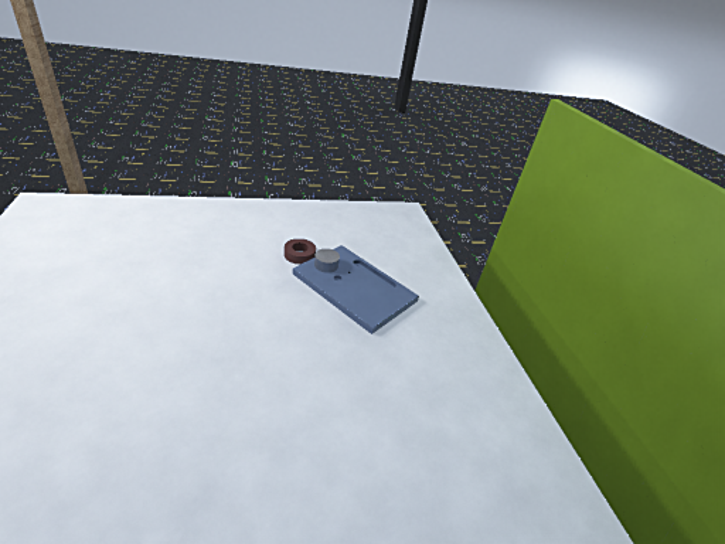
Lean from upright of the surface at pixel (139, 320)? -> Roughly 90 degrees.
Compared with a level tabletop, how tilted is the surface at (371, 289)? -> Roughly 1 degree.
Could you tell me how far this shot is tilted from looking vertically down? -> Roughly 53 degrees.
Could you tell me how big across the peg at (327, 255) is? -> Roughly 5 centimeters.
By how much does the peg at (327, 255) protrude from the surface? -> Roughly 2 centimeters.
